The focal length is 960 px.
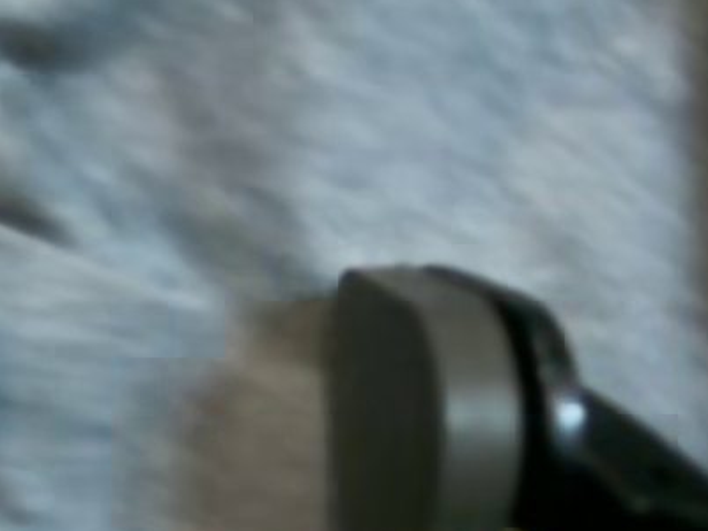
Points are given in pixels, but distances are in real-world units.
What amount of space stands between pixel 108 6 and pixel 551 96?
6.6cm

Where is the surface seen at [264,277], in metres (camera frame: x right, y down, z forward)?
(-0.013, 0.002, 0.139)

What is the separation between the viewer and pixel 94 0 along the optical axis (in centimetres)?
13.8

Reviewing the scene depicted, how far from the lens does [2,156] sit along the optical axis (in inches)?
5.12

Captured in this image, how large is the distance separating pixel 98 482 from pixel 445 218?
0.06 meters

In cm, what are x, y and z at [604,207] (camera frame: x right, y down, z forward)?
(3.5, -0.8, 15.4)

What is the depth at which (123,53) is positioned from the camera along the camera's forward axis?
0.464ft

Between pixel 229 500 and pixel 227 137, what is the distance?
5.2 cm

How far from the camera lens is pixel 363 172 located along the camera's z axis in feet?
0.47

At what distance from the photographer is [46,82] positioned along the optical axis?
5.40 inches

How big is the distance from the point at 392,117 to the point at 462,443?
0.244 feet

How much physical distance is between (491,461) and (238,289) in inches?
2.50

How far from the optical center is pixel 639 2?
6.36 inches

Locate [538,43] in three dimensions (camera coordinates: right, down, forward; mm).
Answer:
(26, -32, 157)

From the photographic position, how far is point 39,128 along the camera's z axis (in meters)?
0.13

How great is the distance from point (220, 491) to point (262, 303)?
0.03 meters

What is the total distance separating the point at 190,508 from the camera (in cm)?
13.0

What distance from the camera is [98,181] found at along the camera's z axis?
0.448ft
